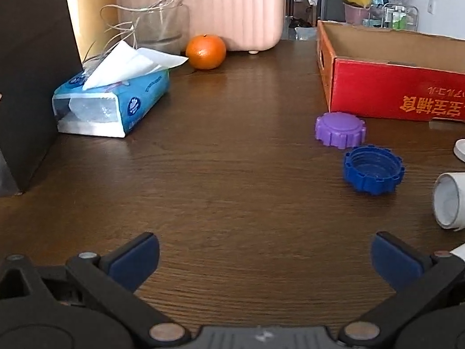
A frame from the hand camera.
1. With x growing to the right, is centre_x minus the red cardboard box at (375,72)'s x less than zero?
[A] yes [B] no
A
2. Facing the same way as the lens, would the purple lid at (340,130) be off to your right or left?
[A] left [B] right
B
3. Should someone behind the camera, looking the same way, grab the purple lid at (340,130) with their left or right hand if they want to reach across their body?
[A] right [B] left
B
